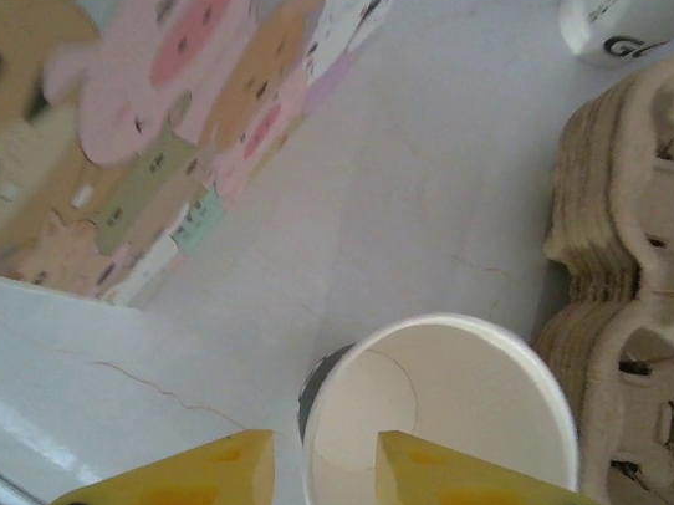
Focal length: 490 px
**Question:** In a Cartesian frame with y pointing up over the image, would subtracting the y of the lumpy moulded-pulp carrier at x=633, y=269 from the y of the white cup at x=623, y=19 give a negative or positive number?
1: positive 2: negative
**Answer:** 1: positive

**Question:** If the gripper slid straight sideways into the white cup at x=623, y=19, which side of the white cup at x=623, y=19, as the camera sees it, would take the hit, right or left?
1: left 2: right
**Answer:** 1: left

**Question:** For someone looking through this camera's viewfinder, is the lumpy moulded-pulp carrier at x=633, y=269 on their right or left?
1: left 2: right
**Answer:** 2: right

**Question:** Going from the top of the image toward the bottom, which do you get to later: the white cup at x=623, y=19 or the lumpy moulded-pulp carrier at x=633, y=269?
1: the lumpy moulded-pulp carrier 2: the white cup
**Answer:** 1: the lumpy moulded-pulp carrier

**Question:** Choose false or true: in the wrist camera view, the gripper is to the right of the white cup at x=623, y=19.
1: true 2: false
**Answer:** 2: false

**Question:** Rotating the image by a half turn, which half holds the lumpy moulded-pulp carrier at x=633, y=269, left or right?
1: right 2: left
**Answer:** 2: left

